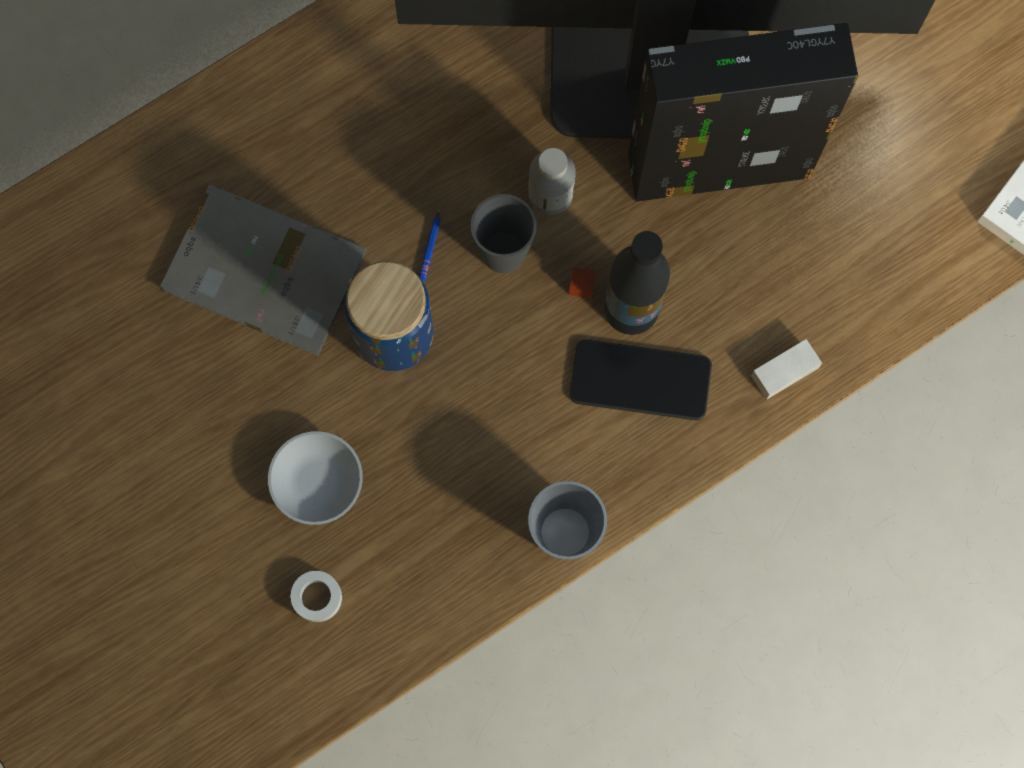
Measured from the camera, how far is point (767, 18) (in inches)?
78.23

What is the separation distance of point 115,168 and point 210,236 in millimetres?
136

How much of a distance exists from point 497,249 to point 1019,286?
1078 mm

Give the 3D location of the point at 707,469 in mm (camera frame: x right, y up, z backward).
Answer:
(208, -91, -2031)

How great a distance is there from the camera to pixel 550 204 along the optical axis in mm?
2058

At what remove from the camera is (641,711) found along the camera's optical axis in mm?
2695

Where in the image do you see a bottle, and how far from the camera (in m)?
(637, 285), 1.907 m

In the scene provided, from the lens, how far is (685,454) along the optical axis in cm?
203.5

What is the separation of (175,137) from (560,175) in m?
0.440

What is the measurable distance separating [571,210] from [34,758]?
810mm

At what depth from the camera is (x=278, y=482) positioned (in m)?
2.011

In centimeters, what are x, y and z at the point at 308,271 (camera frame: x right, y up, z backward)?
(-22.0, 12.2, -206.7)

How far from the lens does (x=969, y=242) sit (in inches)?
82.22

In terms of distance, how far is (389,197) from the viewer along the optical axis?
2097 millimetres

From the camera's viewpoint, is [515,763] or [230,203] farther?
[515,763]

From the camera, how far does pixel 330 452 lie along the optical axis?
2025mm

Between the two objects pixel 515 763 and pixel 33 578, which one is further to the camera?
pixel 515 763
